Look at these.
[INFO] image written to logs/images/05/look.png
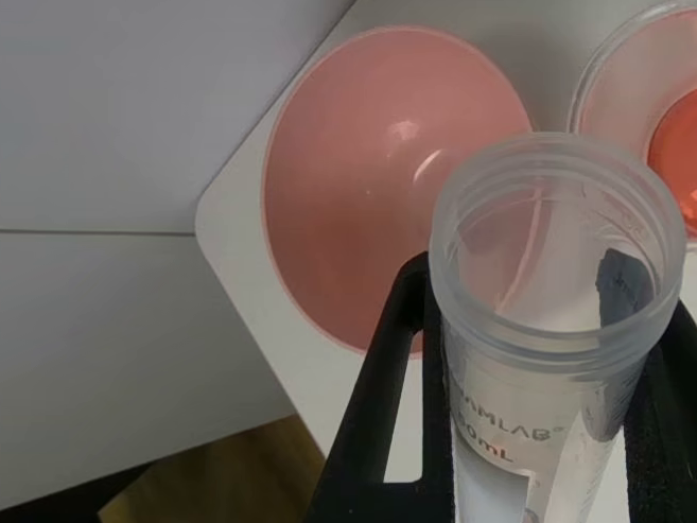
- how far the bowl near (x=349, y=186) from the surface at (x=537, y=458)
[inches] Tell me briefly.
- Straight line: 11.3 inches.
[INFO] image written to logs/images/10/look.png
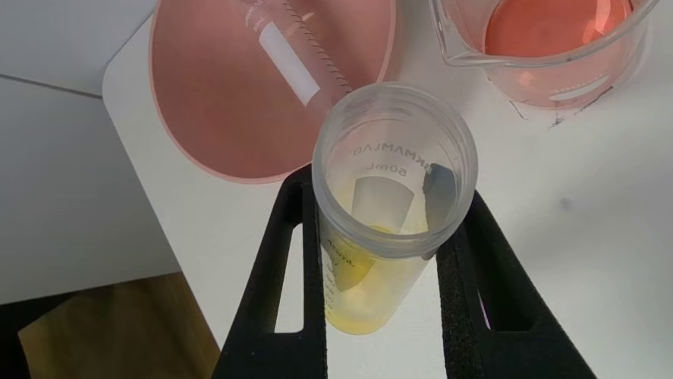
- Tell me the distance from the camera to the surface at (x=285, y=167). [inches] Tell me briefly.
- Maybe 11.0 inches.
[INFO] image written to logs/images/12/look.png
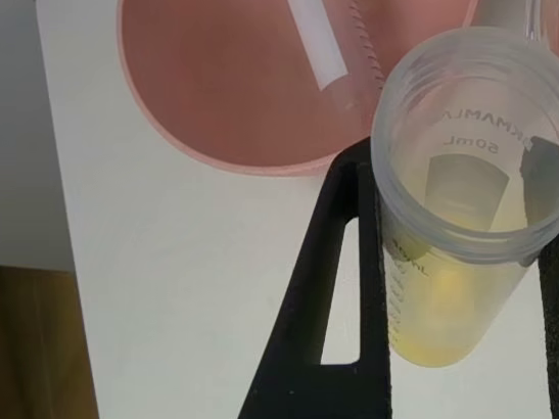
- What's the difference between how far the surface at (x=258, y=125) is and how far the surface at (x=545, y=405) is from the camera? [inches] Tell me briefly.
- 1.9 inches farther.
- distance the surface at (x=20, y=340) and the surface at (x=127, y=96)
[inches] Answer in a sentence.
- My estimate is 47.9 inches.
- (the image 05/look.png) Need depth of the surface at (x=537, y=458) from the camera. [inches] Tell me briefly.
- Roughly 4.2 inches.
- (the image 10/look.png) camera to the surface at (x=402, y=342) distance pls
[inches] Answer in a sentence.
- The depth is 11.6 inches.
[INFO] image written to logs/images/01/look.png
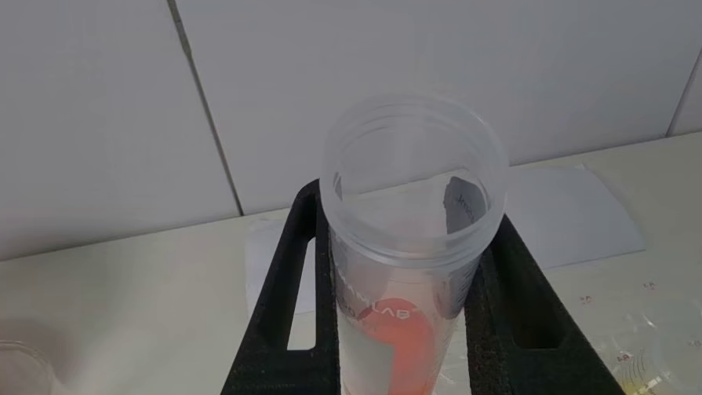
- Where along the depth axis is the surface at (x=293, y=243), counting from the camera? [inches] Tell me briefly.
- Estimated at 4.1 inches.
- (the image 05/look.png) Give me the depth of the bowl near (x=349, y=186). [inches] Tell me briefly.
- Somewhere near 15.0 inches.
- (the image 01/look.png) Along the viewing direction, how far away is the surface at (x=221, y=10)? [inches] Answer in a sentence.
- I'd estimate 13.0 inches.
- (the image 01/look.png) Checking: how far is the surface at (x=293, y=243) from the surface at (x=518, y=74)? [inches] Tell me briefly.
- Looks like 13.7 inches.
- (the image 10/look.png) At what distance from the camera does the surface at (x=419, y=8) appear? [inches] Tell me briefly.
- Looks like 11.6 inches.
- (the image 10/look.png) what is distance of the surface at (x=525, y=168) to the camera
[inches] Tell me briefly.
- Approximately 10.4 inches.
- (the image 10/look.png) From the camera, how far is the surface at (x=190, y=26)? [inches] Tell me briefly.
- Roughly 11.7 inches.
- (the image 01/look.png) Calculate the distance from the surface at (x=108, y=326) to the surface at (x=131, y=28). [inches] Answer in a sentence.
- I get 8.4 inches.
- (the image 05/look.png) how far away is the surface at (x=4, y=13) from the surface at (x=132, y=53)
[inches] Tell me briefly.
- approx 2.4 inches
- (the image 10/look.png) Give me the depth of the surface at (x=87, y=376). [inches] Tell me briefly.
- 63.9 inches or so.
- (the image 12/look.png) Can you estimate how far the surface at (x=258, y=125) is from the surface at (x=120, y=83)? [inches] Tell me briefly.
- Best guess: 4.4 inches.
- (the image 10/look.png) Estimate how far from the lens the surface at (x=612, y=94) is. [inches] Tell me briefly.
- Roughly 9.8 inches.
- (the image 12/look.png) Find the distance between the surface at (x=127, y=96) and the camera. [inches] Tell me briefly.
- Looks like 14.7 inches.
